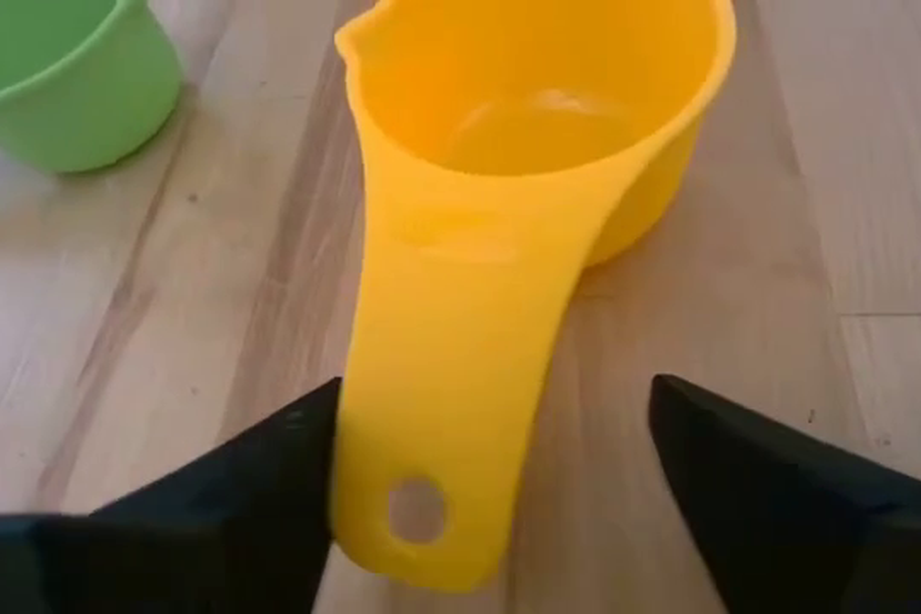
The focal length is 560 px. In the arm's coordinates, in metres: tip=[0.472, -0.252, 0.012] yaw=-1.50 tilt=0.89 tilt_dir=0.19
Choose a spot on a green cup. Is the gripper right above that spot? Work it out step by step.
Green cup: at (55, 70)
Where the gripper would land: (499, 408)
Error right in the image ≈ -0.117 m
Error up in the image ≈ 0.097 m
Image right, in the arm's axes = (cos(yaw), sin(yaw)) = (cos(-1.50), sin(-1.50)) = (0.071, -0.997)
Image up, in the arm's axes = (-sin(yaw), cos(yaw)) = (0.997, 0.071)
Move = error right · image right + error up · image up = -0.117 · (0.071, -0.997) + 0.097 · (0.997, 0.071) = (0.088, 0.124) m
Target = tip + move = (0.472, -0.252) + (0.088, 0.124) = (0.560, -0.128) m
Length of the move = √(0.088² + 0.124²) = 0.152 m
Lined up (within 0.02 m)? 0.152 ≥ 0.02, so no
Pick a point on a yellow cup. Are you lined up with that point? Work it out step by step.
Yellow cup: at (529, 101)
Where the gripper would land: (499, 408)
Error right in the image ≈ 0.012 m
Error up in the image ≈ 0.083 m
Image right, in the arm's axes = (cos(yaw), sin(yaw)) = (cos(-1.50), sin(-1.50)) = (0.071, -0.997)
Image up, in the arm's axes = (-sin(yaw), cos(yaw)) = (0.997, 0.071)
Move = error right · image right + error up · image up = 0.012 · (0.071, -0.997) + 0.083 · (0.997, 0.071) = (0.084, -0.006) m
Target = tip + move = (0.472, -0.252) + (0.084, -0.006) = (0.556, -0.258) m
Length of the move = √(0.084² + (-0.006)²) = 0.084 m
Lined up (within 0.02 m)? 0.084 ≥ 0.02, so no
